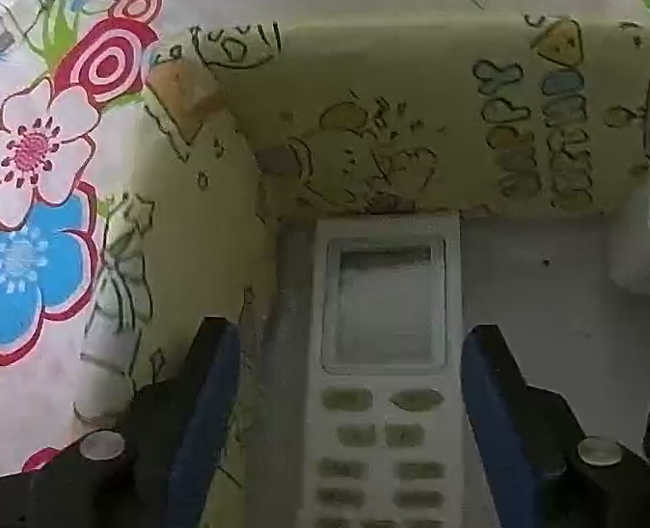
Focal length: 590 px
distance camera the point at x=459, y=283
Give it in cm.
17.1 cm.
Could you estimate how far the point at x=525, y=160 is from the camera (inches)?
5.9 in.
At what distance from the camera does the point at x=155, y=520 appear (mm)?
73 mm.
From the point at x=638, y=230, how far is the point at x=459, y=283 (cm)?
5.5 cm.
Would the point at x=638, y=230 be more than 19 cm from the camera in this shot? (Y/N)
N.
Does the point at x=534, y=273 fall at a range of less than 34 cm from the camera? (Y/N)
Y.
